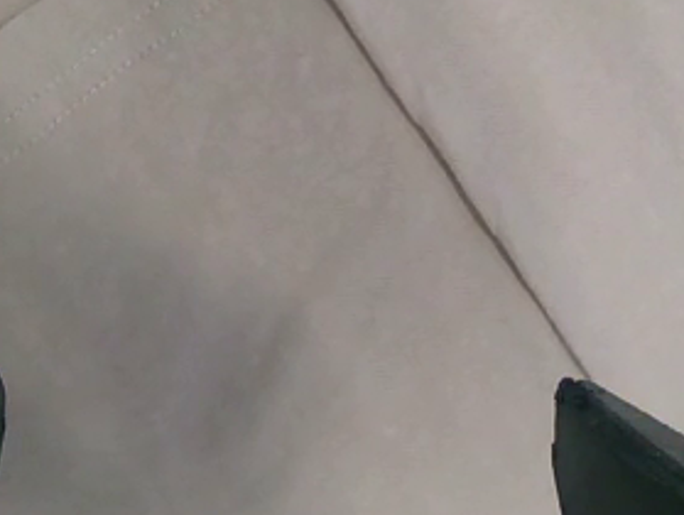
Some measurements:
Where along the depth axis is the point at (474, 207), counting from the camera (centimeters)? No need to be exact.
Answer:
Looks like 26 cm.
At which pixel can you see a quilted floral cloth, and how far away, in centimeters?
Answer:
I'd need a view that shows the quilted floral cloth, and this one doesn't.
Straight-line distance, the point at (182, 266) to the point at (481, 231) (centimeters)? No need to be exact.
Answer:
Around 9 cm, point to point.
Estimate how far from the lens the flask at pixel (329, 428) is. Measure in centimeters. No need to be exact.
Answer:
This image doesn't seem to have a flask in it.
At which pixel can you see the tan cloth, and how far away, in centimeters?
Answer:
(342, 177), 24 cm
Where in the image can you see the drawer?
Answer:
This photo doesn't show any drawer.
